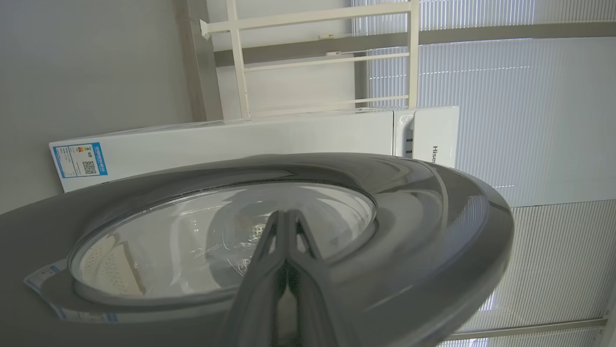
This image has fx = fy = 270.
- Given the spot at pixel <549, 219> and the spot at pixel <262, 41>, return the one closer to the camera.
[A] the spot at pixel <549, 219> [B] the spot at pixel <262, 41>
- [B] the spot at pixel <262, 41>
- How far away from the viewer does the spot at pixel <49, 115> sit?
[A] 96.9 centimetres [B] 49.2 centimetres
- [B] 49.2 centimetres
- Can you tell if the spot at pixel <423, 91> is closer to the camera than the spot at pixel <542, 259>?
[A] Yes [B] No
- [A] Yes
